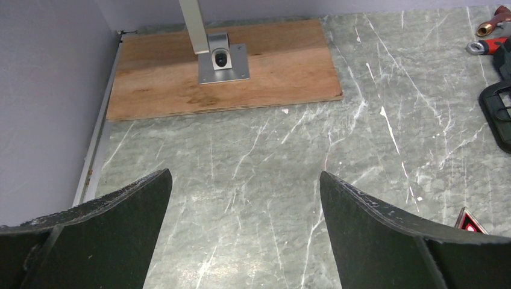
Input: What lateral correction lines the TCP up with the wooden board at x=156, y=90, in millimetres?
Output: 187 millimetres to the left
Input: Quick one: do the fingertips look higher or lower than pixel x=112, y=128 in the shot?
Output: Lower
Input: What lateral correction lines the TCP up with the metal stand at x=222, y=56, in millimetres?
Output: 57 millimetres to the left
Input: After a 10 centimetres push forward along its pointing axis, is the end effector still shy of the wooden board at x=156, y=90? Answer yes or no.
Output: Yes
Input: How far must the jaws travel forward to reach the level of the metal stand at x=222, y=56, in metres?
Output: 0.349 metres
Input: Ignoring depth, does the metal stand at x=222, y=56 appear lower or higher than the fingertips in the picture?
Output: Higher
